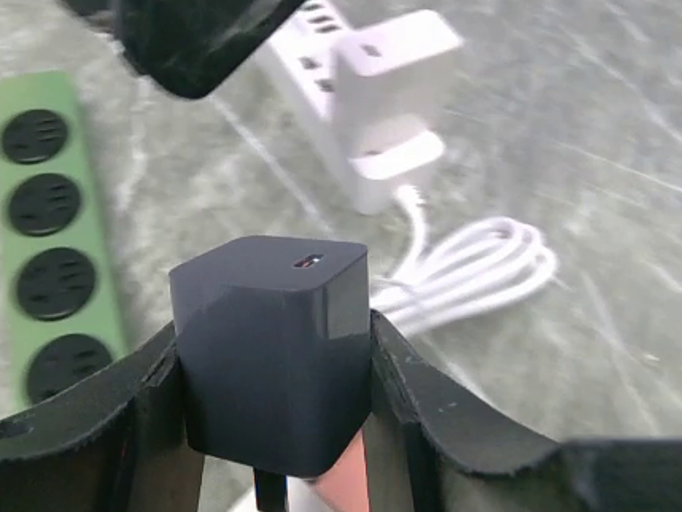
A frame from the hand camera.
(1) How far from the camera would you say the point at x=635, y=242 is, in millimetres? Number only.
Solution: 340
(2) How far from the camera would you say the point at x=485, y=341 is, in millimetres? Number only.
Solution: 303
(3) How far from the camera would you say the point at x=261, y=364 is, in millimetres? Number only.
Solution: 98
(4) How far from the camera would you say the point at x=124, y=248 is, in millimetres? Number only.
Solution: 313
(5) How far from the camera would you say the point at x=461, y=345 is, in millimetres? Number only.
Solution: 300
(6) How far from the camera would you say the point at x=391, y=53 is, in millimetres? Number only.
Solution: 277
